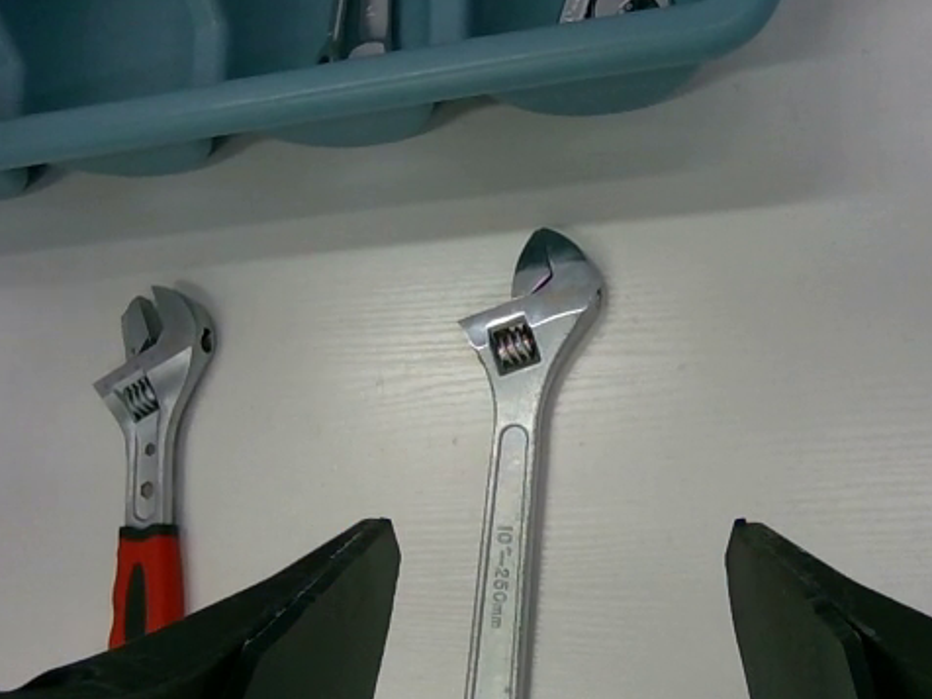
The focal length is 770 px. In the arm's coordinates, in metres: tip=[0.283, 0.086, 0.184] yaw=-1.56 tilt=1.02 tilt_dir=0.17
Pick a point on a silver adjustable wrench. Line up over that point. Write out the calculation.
Silver adjustable wrench: at (508, 492)
Going straight down, the gripper lands at: (669, 539)
Error right in the picture: about -0.070 m
Error up in the picture: about 0.021 m
Picture right, in the arm's axes = (cos(yaw), sin(yaw)) = (cos(-1.56), sin(-1.56)) = (0.011, -1.000)
Picture up, in the arm's axes = (-sin(yaw), cos(yaw)) = (1.000, 0.011)
Move = error right * picture right + error up * picture up = -0.070 * (0.011, -1.000) + 0.021 * (1.000, 0.011) = (0.020, 0.070) m
Target = tip + move = (0.283, 0.086) + (0.020, 0.070) = (0.303, 0.156) m
Length of the move = sqrt(0.020^2 + 0.070^2) = 0.073 m
Lined up before the move (within 0.02 m)? 0.073 >= 0.02, so no
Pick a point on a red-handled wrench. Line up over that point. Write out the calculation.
Red-handled wrench: at (149, 433)
Going straight down, the gripper lands at: (669, 539)
Error right in the picture: about -0.259 m
Error up in the picture: about 0.053 m
Picture right, in the arm's axes = (cos(yaw), sin(yaw)) = (cos(-1.56), sin(-1.56)) = (0.011, -1.000)
Picture up, in the arm's axes = (-sin(yaw), cos(yaw)) = (1.000, 0.011)
Move = error right * picture right + error up * picture up = -0.259 * (0.011, -1.000) + 0.053 * (1.000, 0.011) = (0.050, 0.260) m
Target = tip + move = (0.283, 0.086) + (0.050, 0.260) = (0.333, 0.346) m
Length of the move = sqrt(0.050^2 + 0.260^2) = 0.265 m
Lined up before the move (within 0.02 m)? 0.265 >= 0.02, so no
